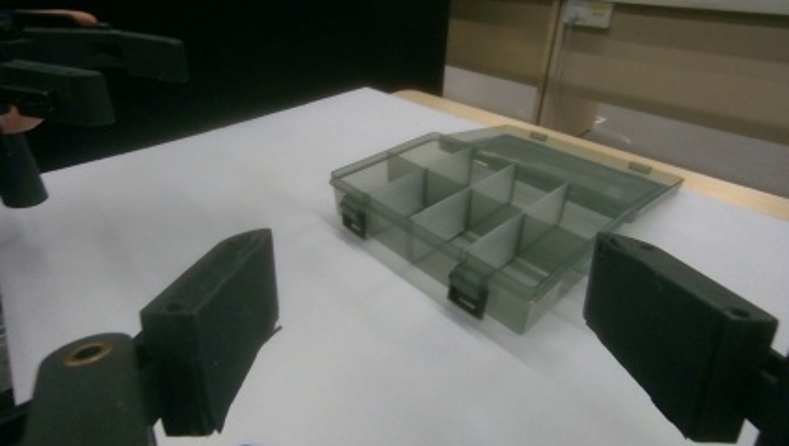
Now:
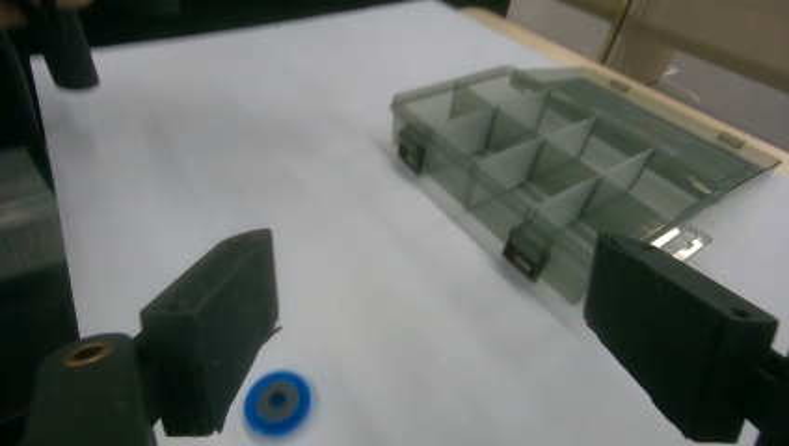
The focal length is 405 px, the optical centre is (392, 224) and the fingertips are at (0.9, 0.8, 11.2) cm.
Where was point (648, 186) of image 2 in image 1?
[574, 217]
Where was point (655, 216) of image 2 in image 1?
[585, 242]
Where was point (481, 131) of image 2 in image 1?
[416, 191]
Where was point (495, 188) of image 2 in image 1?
[433, 239]
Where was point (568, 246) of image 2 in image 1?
[503, 280]
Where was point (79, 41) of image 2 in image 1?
[24, 160]
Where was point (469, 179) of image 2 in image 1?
[407, 234]
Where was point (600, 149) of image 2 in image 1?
[527, 192]
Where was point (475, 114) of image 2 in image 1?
[406, 177]
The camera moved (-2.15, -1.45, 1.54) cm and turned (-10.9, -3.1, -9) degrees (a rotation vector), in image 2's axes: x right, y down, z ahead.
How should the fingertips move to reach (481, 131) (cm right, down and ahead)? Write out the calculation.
Same point in image 1: (416, 191)
Lens distortion: small
Corrected for the turn = (416, 191) rotated by (10.9, 3.1, 9) degrees = (451, 117)
Shift in x = 451 - 481 = -30 px
Pixels from centre = 451 - 392 = 59 px
Depth = (focal length * move right - pixels from centre * move ahead) / shift = (405 * (-2.15) - 59 * 1.54) / (-30) = (-870.75 - 90.86) / (-30) = -961.61 / (-30) = 32.1 cm
Right of the camera = (x - centre x) * depth / focal length = (481 - 392) * 32.1 / 405 = 7.1 cm
Down from the camera = (y - centre y) * depth / focal length = (131 - 224) * 32.1 / 405 = -7.4 cm
Offset = (right, down, depth) - fingertips = (7.1, -7.4, 32.1) - (0.9, 0.8, 11.2) = (6.2, -8.2, 20.9) cm
Between the fingers? no
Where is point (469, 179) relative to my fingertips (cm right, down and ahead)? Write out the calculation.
Same point in image 1: (407, 234)
Lens distortion: small
Corrected for the turn = (407, 234) rotated by (10.9, 3.1, 9) degrees = (434, 161)
Shift in x = 434 - 469 = -35 px
Pixels from centre = 434 - 392 = 42 px
Depth = (focal length * move right - pixels from centre * move ahead) / shift = (405 * (-2.15) - 42 * 1.54) / (-35) = (-870.75 - 64.68) / (-35) = -935.43 / (-35) = 26.7 cm
Right of the camera = (x - centre x) * depth / focal length = (469 - 392) * 26.7 / 405 = 5.1 cm
Down from the camera = (y - centre y) * depth / focal length = (179 - 224) * 26.7 / 405 = -3.0 cm
Offset = (right, down, depth) - fingertips = (5.1, -3.0, 26.7) - (0.9, 0.8, 11.2) = (4.2, -3.8, 15.5) cm
Between the fingers? no
